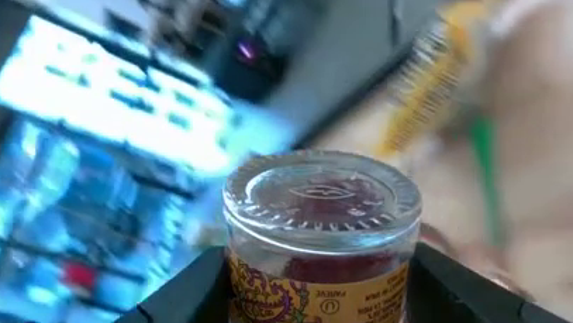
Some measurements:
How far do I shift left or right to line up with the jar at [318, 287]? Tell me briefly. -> 0.4 cm to the left or so.
